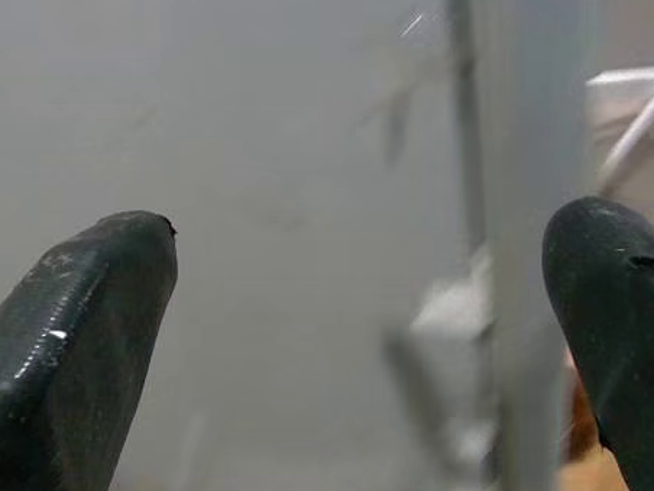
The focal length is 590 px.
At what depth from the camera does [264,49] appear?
0.780 feet

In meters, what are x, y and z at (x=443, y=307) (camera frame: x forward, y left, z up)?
(0.318, -0.063, -0.033)

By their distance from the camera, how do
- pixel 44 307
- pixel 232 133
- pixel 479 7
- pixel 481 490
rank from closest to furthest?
pixel 44 307, pixel 479 7, pixel 232 133, pixel 481 490

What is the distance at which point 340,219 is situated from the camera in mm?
293

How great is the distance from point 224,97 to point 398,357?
0.616 feet

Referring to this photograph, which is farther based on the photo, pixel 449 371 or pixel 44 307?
pixel 449 371

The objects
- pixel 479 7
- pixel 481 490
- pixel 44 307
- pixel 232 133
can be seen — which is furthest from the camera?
pixel 481 490

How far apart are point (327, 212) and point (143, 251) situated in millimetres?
208

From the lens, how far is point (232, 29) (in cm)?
23.5

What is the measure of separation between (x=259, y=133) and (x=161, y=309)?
0.600 ft

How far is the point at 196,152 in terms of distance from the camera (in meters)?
0.289

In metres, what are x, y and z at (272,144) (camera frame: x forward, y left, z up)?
(0.271, 0.026, 0.047)

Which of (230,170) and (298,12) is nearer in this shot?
(298,12)

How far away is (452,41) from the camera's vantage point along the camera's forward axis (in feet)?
0.714

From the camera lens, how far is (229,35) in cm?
23.7

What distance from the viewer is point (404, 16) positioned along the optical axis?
0.703 feet

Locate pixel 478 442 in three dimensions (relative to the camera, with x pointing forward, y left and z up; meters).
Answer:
(0.403, -0.102, -0.133)

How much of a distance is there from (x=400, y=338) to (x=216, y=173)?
14.3cm

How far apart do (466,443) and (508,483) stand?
2.32 inches

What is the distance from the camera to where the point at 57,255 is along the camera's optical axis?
0.248 feet

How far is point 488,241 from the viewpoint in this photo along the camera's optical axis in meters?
0.281

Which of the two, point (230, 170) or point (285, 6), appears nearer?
point (285, 6)

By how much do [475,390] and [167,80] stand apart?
0.253 metres
